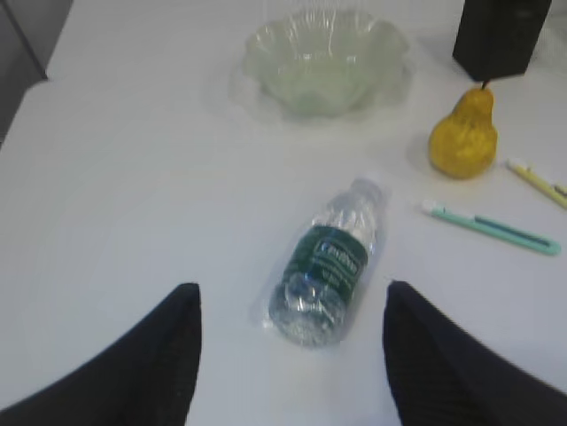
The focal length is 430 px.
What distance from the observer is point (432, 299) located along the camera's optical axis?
1.276ft

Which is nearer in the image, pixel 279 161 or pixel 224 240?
pixel 224 240

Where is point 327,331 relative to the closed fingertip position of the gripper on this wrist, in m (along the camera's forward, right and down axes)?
(0.219, 0.031, 0.072)

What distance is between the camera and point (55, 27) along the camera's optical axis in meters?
0.900

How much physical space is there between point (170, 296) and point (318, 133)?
464mm

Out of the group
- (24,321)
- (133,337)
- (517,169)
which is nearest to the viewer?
(133,337)

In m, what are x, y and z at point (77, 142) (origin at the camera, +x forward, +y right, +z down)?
(0.572, -0.270, -0.073)

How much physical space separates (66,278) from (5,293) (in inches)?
2.23

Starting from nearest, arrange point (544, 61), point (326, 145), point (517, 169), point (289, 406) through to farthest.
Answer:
point (289, 406) → point (517, 169) → point (326, 145) → point (544, 61)

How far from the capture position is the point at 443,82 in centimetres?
60.7

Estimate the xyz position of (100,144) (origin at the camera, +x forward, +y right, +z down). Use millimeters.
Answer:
(566, -238, -70)

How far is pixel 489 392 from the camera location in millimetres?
70

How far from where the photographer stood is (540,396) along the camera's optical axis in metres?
0.068

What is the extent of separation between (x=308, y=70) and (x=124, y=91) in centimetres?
27.3

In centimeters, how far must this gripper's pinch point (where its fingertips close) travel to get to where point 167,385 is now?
4.0

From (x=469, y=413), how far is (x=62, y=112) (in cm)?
66.5

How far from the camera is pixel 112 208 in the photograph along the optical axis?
0.490m

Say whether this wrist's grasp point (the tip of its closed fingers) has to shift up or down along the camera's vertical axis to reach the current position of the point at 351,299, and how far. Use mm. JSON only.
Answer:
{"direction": "down", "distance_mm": 53}

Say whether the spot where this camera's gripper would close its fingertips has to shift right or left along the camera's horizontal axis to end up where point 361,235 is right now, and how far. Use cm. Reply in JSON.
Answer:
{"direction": "right", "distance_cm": 6.6}

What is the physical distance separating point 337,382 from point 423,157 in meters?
0.280

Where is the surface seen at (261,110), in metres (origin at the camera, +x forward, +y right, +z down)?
(0.592, -0.031, -0.119)

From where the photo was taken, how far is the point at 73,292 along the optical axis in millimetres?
420

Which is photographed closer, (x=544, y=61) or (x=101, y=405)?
(x=101, y=405)

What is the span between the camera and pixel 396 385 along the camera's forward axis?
0.108 metres

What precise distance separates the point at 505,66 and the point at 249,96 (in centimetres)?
34.7

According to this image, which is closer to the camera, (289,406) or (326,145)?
(289,406)

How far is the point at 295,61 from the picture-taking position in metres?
0.650
